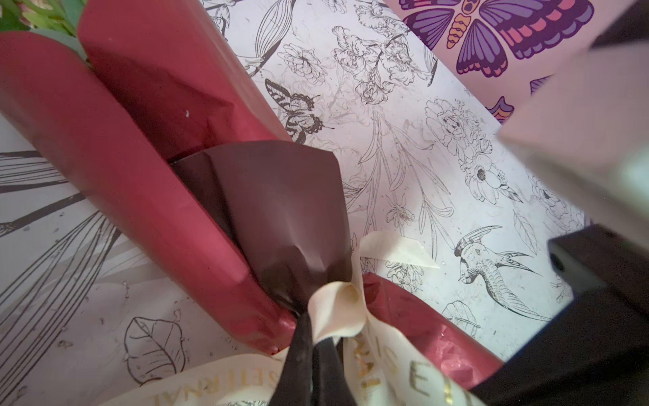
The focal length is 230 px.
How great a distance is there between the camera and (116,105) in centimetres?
10.5

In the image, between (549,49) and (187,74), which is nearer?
(187,74)

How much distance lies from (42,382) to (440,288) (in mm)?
288

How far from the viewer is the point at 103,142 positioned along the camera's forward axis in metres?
0.102

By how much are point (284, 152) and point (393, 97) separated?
27.4cm

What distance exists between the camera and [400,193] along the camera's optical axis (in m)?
0.259

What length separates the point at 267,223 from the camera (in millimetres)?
113

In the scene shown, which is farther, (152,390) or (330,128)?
(330,128)

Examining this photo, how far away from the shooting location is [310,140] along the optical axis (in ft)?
0.788

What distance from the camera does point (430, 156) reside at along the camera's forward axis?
0.306m

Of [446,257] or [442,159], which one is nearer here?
[446,257]

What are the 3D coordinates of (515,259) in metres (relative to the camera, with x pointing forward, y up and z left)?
(0.287, -0.072, -0.258)

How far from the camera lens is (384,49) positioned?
1.231ft

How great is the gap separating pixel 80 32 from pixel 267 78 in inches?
6.57

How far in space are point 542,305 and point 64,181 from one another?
1.550 feet

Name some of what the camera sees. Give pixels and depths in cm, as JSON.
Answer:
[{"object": "bouquet", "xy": [122, 168], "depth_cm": 10.3}]

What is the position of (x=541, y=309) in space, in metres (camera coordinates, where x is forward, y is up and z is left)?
(0.268, -0.122, -0.270)

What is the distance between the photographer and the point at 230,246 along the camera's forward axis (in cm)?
11.4
